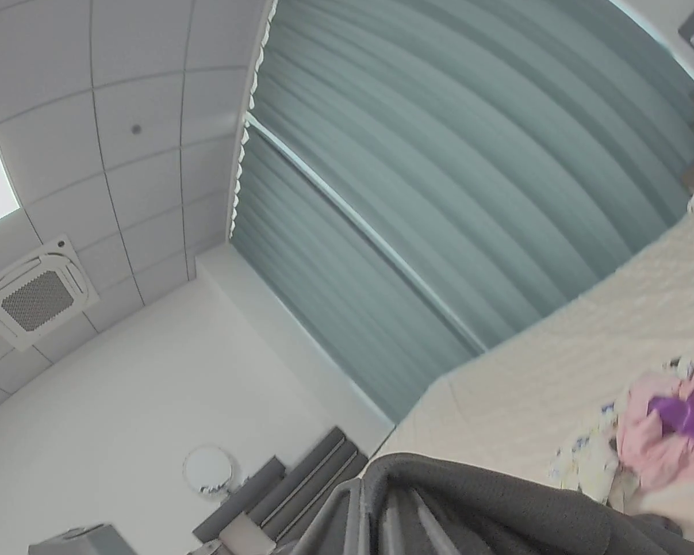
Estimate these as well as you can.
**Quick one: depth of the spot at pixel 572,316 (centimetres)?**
Approx. 93.9 cm

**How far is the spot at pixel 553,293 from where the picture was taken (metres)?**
Approx. 1.383 m

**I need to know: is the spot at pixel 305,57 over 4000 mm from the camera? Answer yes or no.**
No

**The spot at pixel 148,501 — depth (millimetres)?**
Approx. 1964 mm

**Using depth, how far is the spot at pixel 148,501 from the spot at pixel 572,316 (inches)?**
Approx. 136.2 in

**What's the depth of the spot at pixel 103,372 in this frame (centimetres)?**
Approx. 250.0 cm

